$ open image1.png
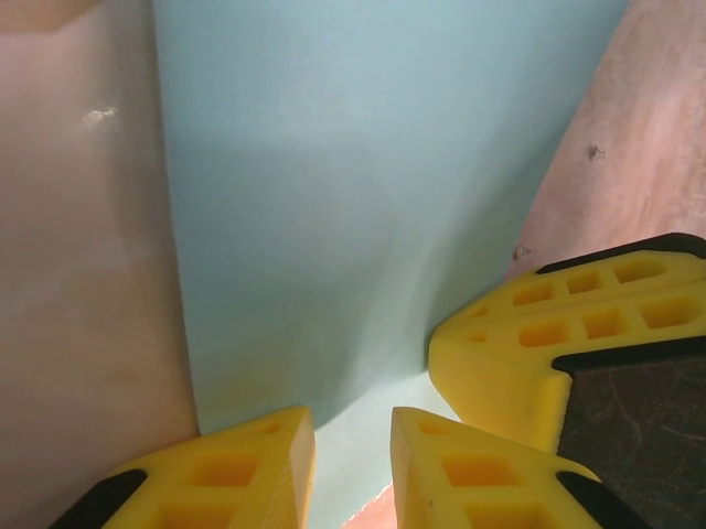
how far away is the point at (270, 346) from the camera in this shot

8.2cm

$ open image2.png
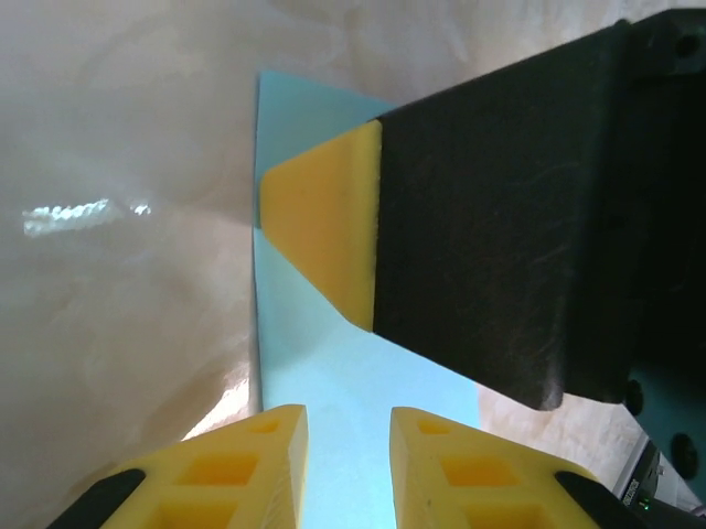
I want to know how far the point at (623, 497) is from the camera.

41.6cm

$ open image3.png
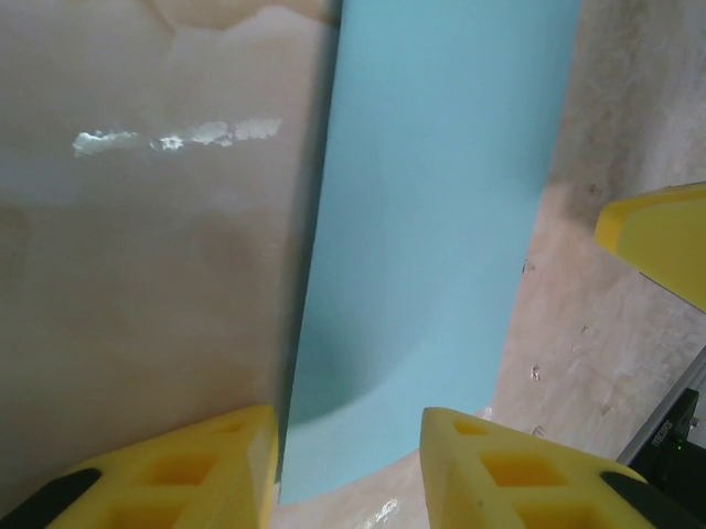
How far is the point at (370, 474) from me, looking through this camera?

12.4cm

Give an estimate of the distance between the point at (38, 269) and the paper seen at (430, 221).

8.5cm

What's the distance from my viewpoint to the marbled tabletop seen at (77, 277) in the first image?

5.7cm

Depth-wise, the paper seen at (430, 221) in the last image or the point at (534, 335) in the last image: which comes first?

the paper seen at (430, 221) in the last image

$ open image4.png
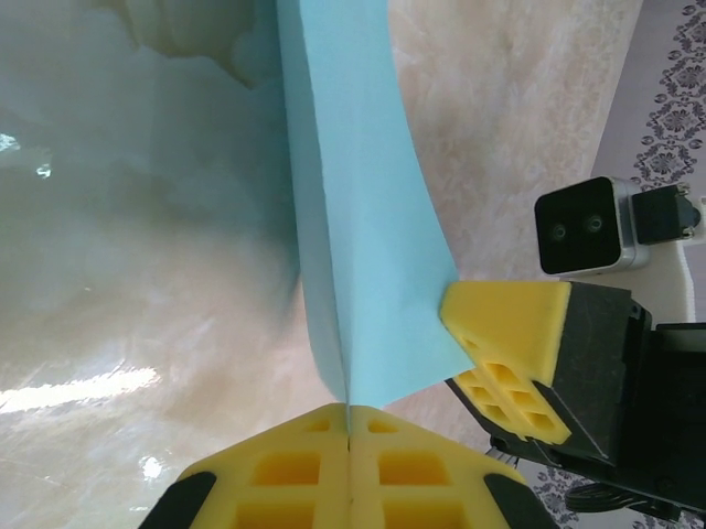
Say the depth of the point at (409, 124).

20.2cm

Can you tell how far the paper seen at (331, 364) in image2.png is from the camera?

12.2cm

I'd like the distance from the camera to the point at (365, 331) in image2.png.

13.1cm

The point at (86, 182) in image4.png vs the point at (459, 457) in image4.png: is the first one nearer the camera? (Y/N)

N

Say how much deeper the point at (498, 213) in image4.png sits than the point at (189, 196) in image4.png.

20.5cm

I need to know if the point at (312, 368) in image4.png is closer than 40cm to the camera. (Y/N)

Y

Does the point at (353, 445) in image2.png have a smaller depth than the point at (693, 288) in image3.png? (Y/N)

N

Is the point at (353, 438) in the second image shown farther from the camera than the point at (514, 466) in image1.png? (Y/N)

Y

